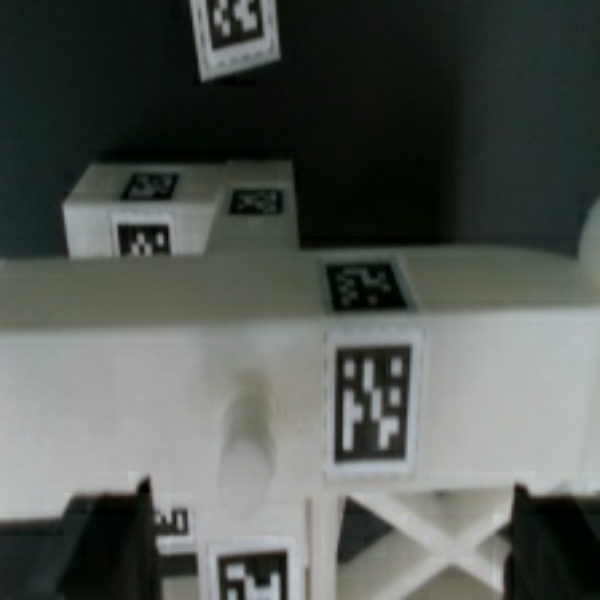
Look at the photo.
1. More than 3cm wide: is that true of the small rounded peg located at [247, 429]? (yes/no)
No.
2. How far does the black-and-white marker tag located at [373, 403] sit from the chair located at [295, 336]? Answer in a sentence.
In the real scene, the chair located at [295, 336] and the black-and-white marker tag located at [373, 403] are separated by 23mm, point to point.
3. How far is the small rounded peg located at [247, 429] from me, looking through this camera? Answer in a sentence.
The camera is separated from the small rounded peg located at [247, 429] by 94mm.
